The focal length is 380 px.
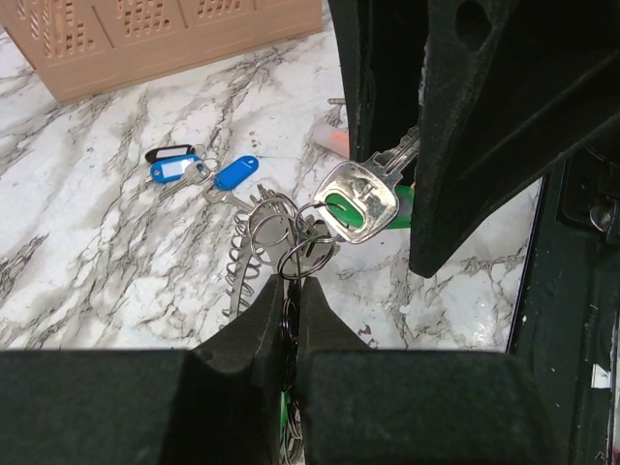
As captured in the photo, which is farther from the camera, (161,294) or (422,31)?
(161,294)

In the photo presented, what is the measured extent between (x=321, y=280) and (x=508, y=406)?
0.867 ft

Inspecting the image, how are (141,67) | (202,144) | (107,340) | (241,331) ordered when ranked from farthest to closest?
1. (141,67)
2. (202,144)
3. (107,340)
4. (241,331)

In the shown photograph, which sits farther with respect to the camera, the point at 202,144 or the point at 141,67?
the point at 141,67

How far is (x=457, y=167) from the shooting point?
105 millimetres

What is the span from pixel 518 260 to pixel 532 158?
208 millimetres

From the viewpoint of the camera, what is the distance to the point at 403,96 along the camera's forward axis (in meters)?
0.123

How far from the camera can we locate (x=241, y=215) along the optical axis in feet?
1.084

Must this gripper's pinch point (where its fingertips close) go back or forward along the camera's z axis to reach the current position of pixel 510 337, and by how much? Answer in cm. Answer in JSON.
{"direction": "forward", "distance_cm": 11.4}

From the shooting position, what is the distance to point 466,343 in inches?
10.33

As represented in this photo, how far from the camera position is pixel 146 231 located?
32.6 centimetres

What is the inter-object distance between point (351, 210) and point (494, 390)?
0.086m

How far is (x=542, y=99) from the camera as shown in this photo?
9.7 cm

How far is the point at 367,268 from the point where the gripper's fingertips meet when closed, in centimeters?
15.6

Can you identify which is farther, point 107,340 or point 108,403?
point 107,340

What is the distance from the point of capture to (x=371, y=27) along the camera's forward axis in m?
0.104

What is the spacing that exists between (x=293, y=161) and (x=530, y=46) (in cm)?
28.1

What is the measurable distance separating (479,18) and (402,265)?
0.236 meters

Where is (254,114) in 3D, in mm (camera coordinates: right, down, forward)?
(-63, -130, 402)

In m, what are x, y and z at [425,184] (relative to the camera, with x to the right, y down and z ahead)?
(0.031, -0.015, 0.105)

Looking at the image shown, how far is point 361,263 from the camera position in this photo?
30.0 cm

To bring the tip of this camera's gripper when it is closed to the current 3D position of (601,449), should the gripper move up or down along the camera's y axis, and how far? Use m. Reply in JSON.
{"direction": "down", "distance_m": 0.105}

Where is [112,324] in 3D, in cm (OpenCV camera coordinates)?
(-15.0, 6.5, 28.2)

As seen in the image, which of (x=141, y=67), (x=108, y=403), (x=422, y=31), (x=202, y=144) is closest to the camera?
(x=108, y=403)

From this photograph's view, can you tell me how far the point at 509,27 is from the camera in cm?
7.3

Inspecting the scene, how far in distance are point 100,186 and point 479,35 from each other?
14.47 inches

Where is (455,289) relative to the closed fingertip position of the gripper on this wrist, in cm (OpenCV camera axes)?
(11.4, 2.0, 13.5)
